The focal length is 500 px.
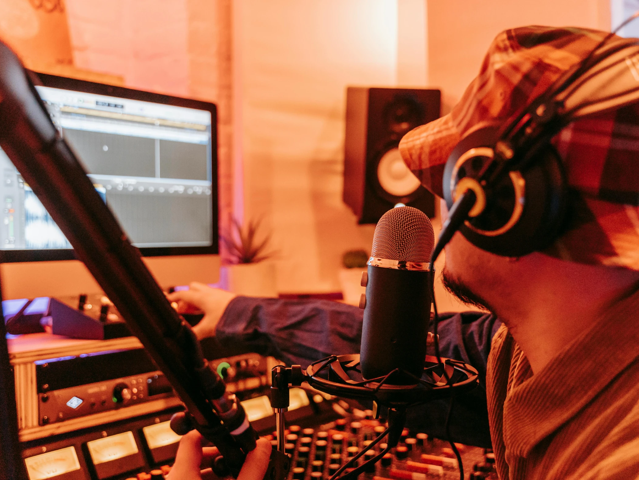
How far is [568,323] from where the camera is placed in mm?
567

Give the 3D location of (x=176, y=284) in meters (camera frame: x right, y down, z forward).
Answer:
(-0.33, 0.10, 1.17)

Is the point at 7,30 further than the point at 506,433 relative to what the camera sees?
Yes

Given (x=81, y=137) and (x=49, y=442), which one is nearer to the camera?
(x=49, y=442)

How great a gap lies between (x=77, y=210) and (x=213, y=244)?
3.23ft

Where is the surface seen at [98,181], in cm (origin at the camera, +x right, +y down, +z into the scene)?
(-46, -12, 106)

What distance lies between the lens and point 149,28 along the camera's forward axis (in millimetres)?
1634

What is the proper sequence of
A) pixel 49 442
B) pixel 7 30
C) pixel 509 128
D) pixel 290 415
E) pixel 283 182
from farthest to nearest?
pixel 283 182 → pixel 7 30 → pixel 290 415 → pixel 49 442 → pixel 509 128

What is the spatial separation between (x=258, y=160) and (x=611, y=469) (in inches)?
58.2

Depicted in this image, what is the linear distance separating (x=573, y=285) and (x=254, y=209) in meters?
1.30

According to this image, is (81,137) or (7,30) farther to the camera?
(7,30)

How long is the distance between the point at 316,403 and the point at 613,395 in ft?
2.18

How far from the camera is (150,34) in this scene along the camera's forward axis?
5.37 feet

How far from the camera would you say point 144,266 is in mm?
330

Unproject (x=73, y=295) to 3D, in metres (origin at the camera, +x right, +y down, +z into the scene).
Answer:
(-0.49, 0.11, 1.02)

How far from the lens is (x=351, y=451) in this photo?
2.76ft

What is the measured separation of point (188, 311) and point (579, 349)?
0.82 metres

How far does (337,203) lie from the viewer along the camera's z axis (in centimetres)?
193

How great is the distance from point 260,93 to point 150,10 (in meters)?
0.43

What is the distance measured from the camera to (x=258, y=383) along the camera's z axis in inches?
42.7

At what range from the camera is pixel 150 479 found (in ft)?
2.51

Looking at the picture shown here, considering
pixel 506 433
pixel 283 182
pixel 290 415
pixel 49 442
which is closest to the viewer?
pixel 506 433

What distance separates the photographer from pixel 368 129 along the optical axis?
5.49 ft
